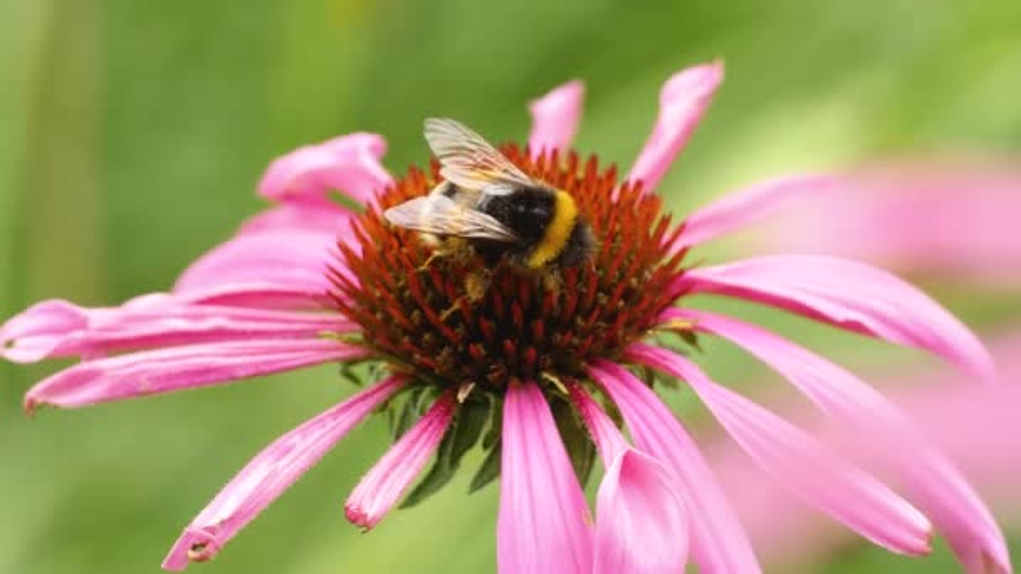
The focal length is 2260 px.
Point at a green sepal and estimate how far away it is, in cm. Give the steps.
Position in the image: (452, 450)
Edges: (408, 507), (484, 401)
Apparent span = sqrt((484 - 408)^2 + (507 - 401)^2) = 130 px
Physical span ≈ 1.3 cm
Depth = focal length * physical span / apparent span = 2260 * 1.3 / 130 = 22.6 cm
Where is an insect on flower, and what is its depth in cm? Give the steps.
Position in the image: (492, 208)
Edges: (425, 136), (588, 259)
Apparent span = sqrt((588 - 425)^2 + (259 - 136)^2) = 204 px
Physical span ≈ 2.0 cm
Depth = focal length * physical span / apparent span = 2260 * 2.0 / 204 = 22.2 cm
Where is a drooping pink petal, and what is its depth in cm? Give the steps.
Position in the image: (180, 370)
Edges: (26, 396), (361, 349)
Apparent span = sqrt((361 - 26)^2 + (396 - 349)^2) = 338 px
Physical span ≈ 3.3 cm
Depth = focal length * physical span / apparent span = 2260 * 3.3 / 338 = 22.1 cm
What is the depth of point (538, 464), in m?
0.207
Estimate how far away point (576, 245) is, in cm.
22.4
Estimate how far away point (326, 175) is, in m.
0.261
